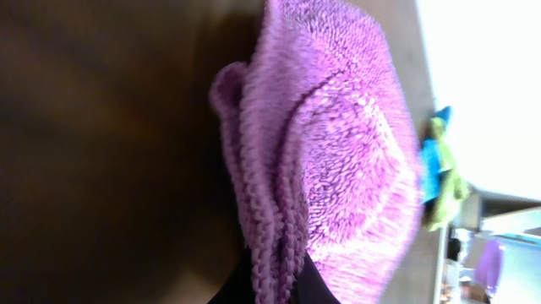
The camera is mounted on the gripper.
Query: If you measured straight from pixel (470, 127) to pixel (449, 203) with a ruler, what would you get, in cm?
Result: Around 30.4 centimeters.
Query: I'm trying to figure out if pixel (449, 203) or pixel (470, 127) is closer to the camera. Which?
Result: Pixel (449, 203).
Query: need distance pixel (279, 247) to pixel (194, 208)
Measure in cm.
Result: Around 4.0 centimeters.
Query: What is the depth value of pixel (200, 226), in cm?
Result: Around 10.3 centimeters.
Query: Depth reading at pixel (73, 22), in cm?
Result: Around 6.6 centimeters.
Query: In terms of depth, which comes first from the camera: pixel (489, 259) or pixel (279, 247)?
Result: Pixel (279, 247).
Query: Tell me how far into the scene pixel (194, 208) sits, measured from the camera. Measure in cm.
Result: Around 10.0 centimeters.
